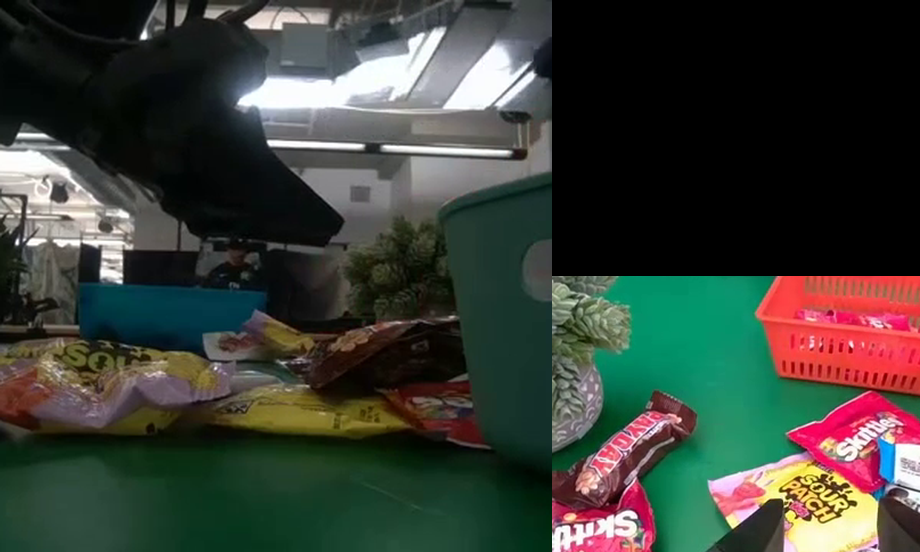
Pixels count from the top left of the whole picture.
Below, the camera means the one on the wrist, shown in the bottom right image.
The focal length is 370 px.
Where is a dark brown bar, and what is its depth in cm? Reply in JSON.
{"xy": [626, 451], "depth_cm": 21.7}
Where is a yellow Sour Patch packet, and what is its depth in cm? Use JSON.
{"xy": [808, 504], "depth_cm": 19.7}
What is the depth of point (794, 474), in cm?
22.3
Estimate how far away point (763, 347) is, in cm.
33.4
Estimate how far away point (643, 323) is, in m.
0.361
